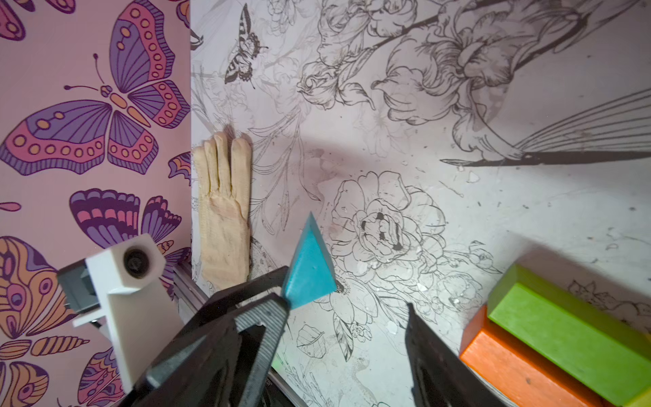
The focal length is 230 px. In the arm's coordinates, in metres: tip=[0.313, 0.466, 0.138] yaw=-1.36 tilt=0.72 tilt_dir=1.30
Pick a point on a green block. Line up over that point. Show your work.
Green block: at (591, 344)
Going straight down, the gripper lands at: (412, 245)
Offset right in the image ≈ 0.097 m
Offset up in the image ≈ -0.020 m
Image right, in the arm's axes = (cos(yaw), sin(yaw)) = (cos(-1.36), sin(-1.36)) = (0.209, -0.978)
Image up, in the arm's axes = (-sin(yaw), cos(yaw)) = (0.978, 0.209)
Move = offset right × image right + offset up × image up = 0.097 × (0.209, -0.978) + (-0.020) × (0.978, 0.209) = (0.001, -0.099) m
Target = tip + move = (0.313, 0.466) + (0.001, -0.099) = (0.314, 0.367) m
Distance to move = √(0.001² + (-0.099)²) = 0.099 m
Lined up before the move (within 0.02 m)? 0.099 ≥ 0.02, so no
